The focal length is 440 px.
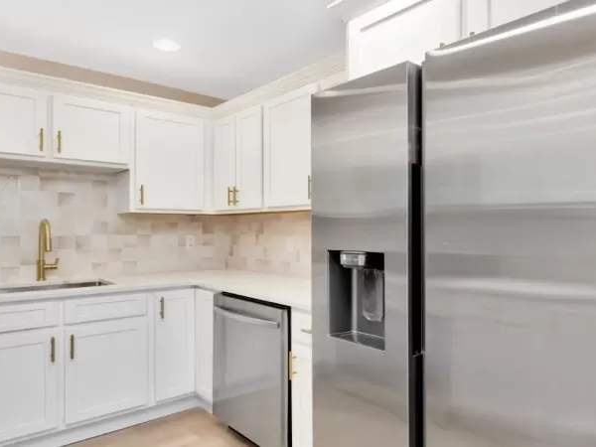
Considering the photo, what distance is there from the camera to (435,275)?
3.79 ft

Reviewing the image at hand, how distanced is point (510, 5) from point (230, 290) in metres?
1.88

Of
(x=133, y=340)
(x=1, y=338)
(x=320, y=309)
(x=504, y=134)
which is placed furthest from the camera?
(x=133, y=340)

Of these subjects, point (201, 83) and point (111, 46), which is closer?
point (111, 46)

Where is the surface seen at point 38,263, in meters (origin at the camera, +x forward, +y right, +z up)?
(2.82, -1.71, -0.26)

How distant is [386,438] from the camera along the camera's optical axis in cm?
129

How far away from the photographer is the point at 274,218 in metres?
3.36

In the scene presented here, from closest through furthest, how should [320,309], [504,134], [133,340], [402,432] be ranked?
[504,134] < [402,432] < [320,309] < [133,340]

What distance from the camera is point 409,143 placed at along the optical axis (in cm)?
125

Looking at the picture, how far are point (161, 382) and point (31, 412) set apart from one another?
0.73 meters

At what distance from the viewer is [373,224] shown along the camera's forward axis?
4.39 feet

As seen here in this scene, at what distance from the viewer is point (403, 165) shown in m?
1.26

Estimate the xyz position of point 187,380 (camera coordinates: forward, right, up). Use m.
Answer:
(2.89, -0.74, -1.05)

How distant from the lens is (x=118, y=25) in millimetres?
2289

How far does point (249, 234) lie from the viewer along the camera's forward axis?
3627 mm

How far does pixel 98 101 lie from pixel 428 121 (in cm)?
240

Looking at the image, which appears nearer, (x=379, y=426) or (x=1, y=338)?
(x=379, y=426)

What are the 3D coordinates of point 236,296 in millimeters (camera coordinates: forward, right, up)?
(2522, -355, -423)

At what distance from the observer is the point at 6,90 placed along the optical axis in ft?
8.14

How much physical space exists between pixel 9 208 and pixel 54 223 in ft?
0.91

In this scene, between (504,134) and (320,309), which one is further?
(320,309)

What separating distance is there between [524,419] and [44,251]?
2872mm

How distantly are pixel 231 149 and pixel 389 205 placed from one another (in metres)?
2.09
